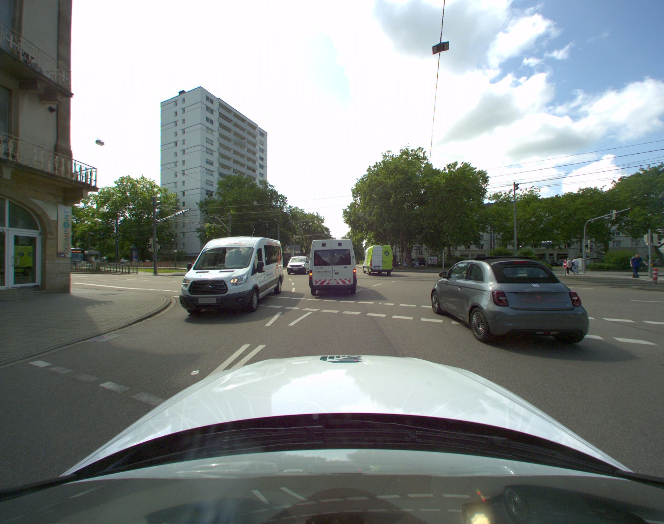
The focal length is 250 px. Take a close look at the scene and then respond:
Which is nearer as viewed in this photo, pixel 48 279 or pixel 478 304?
pixel 478 304

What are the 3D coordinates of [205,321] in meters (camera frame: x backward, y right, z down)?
(-6.76, -3.31, 1.54)

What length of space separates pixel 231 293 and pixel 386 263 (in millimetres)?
15587

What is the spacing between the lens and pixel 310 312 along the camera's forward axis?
7.38 meters

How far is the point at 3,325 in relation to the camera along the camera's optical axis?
599 cm

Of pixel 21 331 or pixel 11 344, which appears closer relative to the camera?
pixel 11 344

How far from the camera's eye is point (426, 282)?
49.4ft

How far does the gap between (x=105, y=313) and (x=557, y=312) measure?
10.8 m

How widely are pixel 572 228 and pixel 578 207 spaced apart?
730 centimetres

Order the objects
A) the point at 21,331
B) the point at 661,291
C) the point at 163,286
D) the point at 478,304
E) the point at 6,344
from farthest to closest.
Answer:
1. the point at 163,286
2. the point at 661,291
3. the point at 21,331
4. the point at 6,344
5. the point at 478,304

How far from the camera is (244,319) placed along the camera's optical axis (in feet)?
22.5

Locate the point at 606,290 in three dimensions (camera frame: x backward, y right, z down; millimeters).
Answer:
(-10692, 11833, 1194)

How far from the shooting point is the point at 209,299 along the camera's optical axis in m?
7.28

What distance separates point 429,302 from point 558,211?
6780 cm

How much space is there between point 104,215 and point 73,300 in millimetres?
66060

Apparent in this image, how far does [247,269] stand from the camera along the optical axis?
7.87 meters

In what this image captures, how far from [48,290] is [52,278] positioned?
1.67 feet

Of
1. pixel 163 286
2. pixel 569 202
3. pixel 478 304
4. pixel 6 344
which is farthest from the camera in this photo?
pixel 569 202

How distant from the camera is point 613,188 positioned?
5203 centimetres

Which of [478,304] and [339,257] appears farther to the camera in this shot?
[339,257]

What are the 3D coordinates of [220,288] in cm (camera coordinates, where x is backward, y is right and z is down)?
(-734, -317, 73)

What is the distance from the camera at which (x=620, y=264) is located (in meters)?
28.6

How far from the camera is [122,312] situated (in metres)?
7.61
